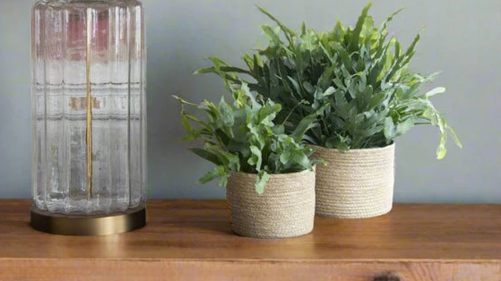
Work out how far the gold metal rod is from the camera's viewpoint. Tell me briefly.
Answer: Its depth is about 185 centimetres.
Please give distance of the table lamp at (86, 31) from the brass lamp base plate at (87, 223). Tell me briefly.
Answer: approx 27 centimetres
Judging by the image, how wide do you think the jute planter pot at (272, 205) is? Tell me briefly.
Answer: Best guess: 12 centimetres.
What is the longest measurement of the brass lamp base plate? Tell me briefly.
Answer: I'd say 16 centimetres.
